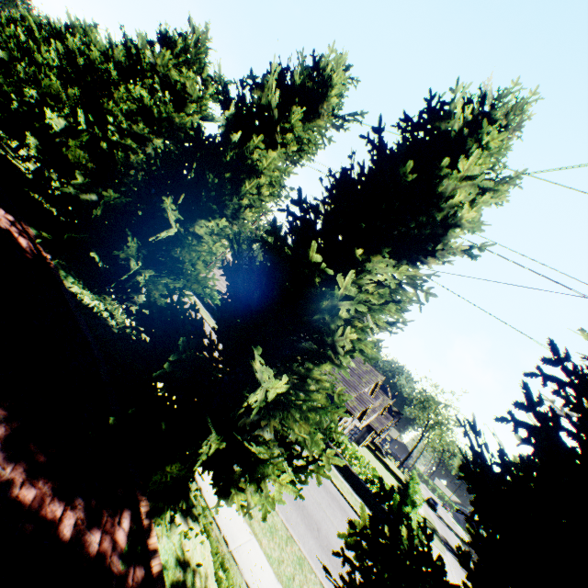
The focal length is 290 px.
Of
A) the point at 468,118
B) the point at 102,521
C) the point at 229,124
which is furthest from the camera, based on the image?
the point at 229,124

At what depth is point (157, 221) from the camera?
8789 mm

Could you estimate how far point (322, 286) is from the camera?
6211 millimetres

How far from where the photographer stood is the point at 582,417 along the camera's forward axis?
12.6 ft

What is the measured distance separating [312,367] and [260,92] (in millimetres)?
7718

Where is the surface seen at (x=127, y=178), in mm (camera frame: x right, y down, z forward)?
(-7068, -4887, 12461)

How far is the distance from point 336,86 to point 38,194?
1118 centimetres

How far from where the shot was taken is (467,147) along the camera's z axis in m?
5.86

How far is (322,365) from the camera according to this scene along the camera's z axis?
5.28 metres

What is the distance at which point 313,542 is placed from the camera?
30.8 ft

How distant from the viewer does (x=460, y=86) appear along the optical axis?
544 cm

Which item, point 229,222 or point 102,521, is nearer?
point 102,521

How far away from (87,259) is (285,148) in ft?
21.0

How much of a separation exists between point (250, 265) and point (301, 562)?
26.3 feet

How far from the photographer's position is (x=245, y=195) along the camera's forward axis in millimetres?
8383

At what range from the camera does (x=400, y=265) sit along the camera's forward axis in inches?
237

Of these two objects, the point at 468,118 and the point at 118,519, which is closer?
the point at 118,519

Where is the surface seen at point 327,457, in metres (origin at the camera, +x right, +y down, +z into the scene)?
(0.60, 2.93, 5.29)

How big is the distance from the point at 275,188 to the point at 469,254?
19.8ft

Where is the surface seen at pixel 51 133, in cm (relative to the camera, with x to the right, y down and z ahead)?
(-1095, -725, 1330)

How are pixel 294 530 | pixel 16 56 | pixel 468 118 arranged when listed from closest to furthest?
pixel 468 118 < pixel 294 530 < pixel 16 56

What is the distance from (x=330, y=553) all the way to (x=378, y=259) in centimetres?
1013
